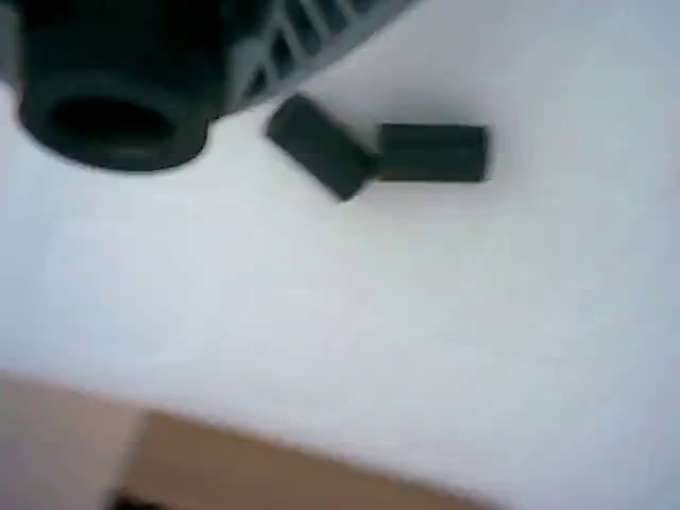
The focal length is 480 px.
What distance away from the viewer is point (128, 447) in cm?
27.7

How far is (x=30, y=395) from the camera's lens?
291 millimetres
